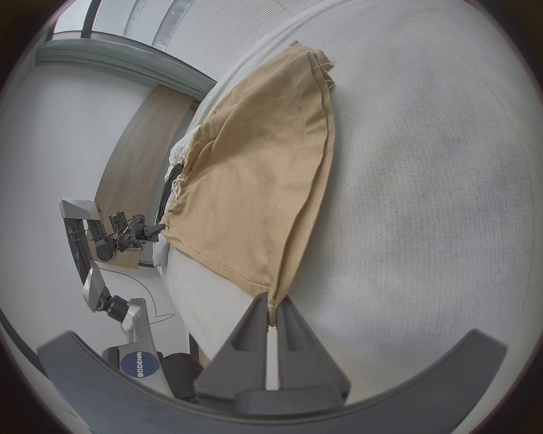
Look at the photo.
Compute the norm of the vector from the surface at <215, 206> to the surface at <336, 277>. (Unit: centimetres) Roughly is fine.

16

The surface at <336, 277> or the surface at <251, 217>: which one is nearer the camera?

surface at <336, 277>

Which one is more in the foreground, the surface at <342, 308> or the surface at <176, 336>?

surface at <342, 308>

Camera distance of the surface at <338, 249>? (Unit: centimetres) Roughly is fine.

8

Can you tell how far the surface at <215, 206> is from the camera? (Unit: centimetres) Roughly is fine.

19

What's the camera depth reading for the surface at <379, 118>? (Unit: centimetres) Roughly is fine.

7

Estimate the distance that separates the surface at <251, 217> and the surface at <338, 249>. (Unit: centimetres) Roughly is fine.

8

